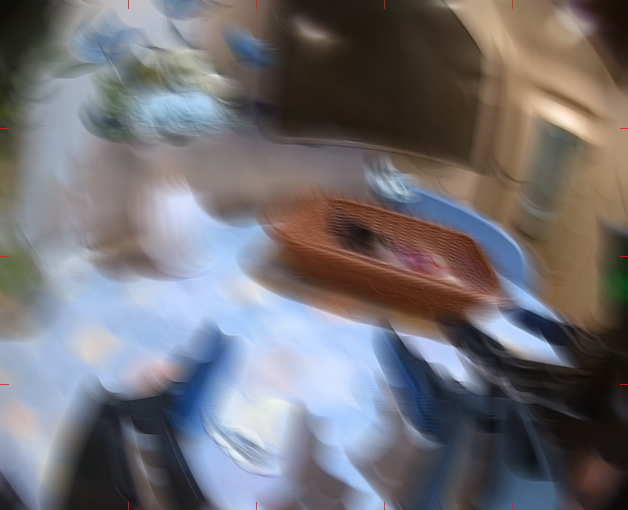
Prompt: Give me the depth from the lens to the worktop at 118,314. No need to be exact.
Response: Around 21 centimeters.

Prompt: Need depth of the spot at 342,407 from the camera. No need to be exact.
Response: Around 17 centimeters.

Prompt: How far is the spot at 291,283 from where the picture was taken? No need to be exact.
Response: Around 29 centimeters.

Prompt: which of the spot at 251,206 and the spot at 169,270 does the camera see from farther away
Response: The spot at 251,206.

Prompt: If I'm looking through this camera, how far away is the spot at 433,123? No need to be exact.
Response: Around 47 centimeters.

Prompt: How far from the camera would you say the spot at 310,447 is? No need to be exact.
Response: Around 14 centimeters.

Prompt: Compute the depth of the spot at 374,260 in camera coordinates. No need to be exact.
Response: Around 23 centimeters.

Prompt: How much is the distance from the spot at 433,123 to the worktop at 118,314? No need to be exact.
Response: Around 72 centimeters.

